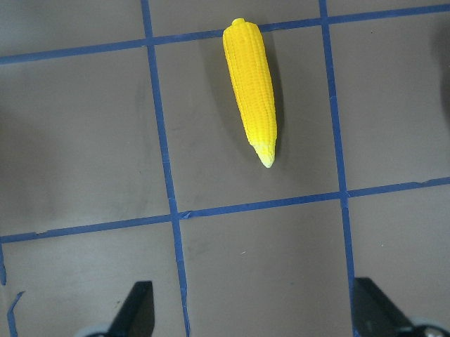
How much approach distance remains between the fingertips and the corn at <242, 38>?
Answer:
245 millimetres
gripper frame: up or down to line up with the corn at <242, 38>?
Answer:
up
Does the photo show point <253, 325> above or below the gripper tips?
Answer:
below
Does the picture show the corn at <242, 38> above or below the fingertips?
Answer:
above
